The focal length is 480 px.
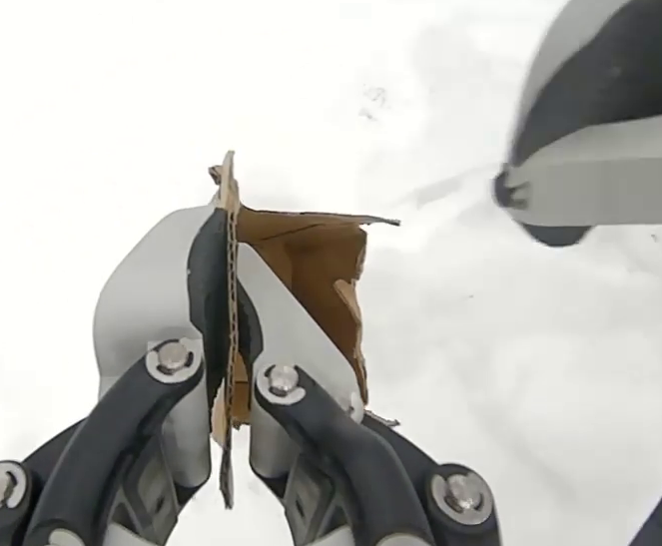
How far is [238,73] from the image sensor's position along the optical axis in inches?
12.03

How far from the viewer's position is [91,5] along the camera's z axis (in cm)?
29.4

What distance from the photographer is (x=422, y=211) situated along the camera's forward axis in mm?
315

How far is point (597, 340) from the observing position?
1.054 ft

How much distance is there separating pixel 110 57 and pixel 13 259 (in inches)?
5.90

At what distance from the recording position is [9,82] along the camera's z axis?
11.04 inches

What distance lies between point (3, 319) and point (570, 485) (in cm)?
35.7

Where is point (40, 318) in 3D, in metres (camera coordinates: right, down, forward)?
(-0.180, 0.030, 0.271)

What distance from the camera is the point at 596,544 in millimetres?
308

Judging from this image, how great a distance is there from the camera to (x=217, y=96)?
30.2 centimetres

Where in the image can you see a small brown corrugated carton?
[318, 283]

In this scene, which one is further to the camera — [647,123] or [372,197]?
[372,197]

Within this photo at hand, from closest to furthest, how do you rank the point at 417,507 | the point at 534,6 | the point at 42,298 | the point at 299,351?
the point at 417,507, the point at 299,351, the point at 42,298, the point at 534,6

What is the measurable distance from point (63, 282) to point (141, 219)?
0.064 metres

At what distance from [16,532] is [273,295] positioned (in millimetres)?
63

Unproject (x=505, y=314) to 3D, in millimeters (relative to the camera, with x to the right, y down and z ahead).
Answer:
(103, 25, 315)

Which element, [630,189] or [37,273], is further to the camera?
[37,273]

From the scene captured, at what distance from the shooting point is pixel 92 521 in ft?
0.200
